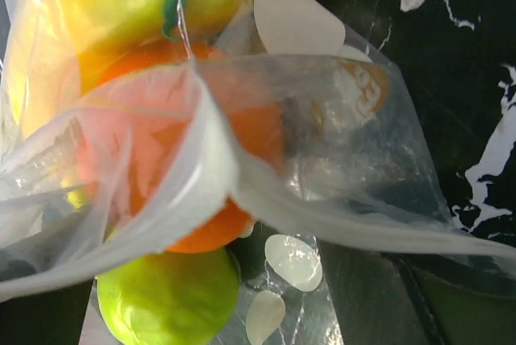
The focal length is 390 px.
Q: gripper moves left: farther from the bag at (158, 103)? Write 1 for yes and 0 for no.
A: 0
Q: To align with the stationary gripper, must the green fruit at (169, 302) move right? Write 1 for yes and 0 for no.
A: 1
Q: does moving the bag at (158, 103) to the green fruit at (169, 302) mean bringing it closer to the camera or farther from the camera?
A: farther
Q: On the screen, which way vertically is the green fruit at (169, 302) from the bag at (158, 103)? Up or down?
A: down
